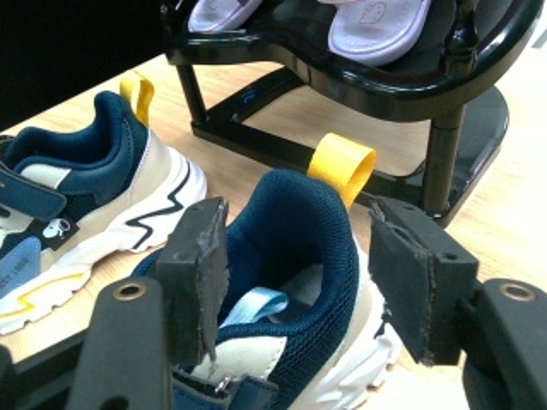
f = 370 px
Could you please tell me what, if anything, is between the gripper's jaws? A dark blue and white shoe
Range to the spot at pixel (x=387, y=108), in centimeters? Answer in JSON. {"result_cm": 19.8}
How far is the heel collar near (x=291, y=214) from the spot at pixel (x=35, y=204), in centimeters? Answer in JSON. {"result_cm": 16.6}
Compute the depth of the spot at pixel (x=270, y=89) in camera coordinates. (in centimeters) Answer in JSON. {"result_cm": 42.1}
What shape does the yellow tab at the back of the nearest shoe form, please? A loop
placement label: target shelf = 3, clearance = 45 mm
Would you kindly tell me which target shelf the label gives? The label gives target shelf 3.
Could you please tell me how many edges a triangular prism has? Nine edges
How far from the camera would you say the heel collar near (x=291, y=214) is, in centimeters? Answer in JSON. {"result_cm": 15.3}
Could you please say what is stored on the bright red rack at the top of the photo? The rack is black, not red; it holds pale lilac footwear.
